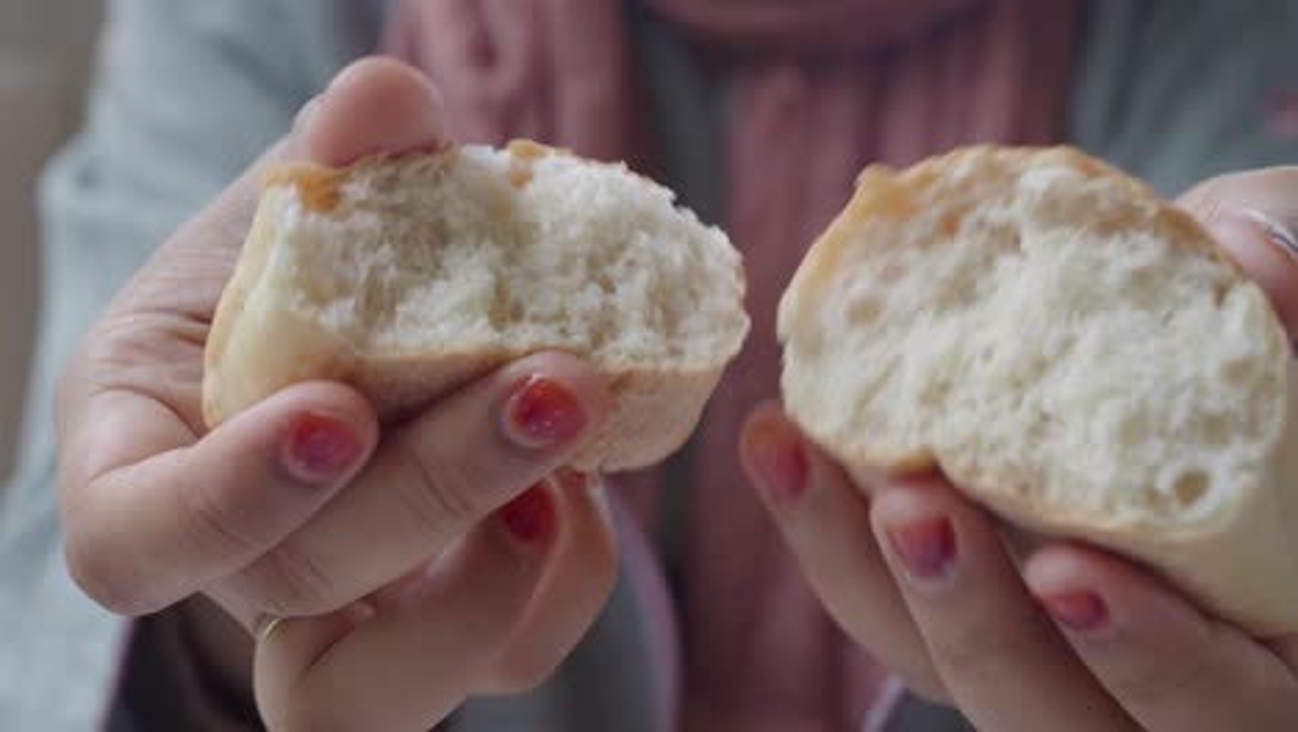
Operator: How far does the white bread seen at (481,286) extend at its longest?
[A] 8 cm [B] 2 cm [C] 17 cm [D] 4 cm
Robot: A
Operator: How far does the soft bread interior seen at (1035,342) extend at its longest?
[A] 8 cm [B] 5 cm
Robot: A
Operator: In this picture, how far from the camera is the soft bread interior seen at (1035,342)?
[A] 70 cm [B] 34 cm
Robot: B
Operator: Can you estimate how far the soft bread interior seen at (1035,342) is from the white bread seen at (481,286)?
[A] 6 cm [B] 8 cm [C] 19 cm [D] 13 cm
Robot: B
